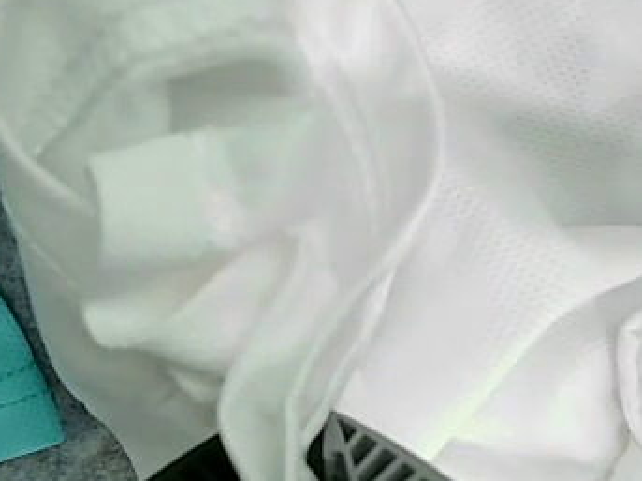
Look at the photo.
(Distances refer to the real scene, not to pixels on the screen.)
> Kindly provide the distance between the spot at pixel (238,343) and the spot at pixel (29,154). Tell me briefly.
Approximately 1.8 inches.
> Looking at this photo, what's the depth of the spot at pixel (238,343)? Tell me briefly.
Roughly 5.7 inches from the viewpoint.
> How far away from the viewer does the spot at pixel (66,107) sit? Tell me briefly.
Somewhere near 5.6 inches.
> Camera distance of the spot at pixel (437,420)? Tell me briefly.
The depth is 6.5 inches.
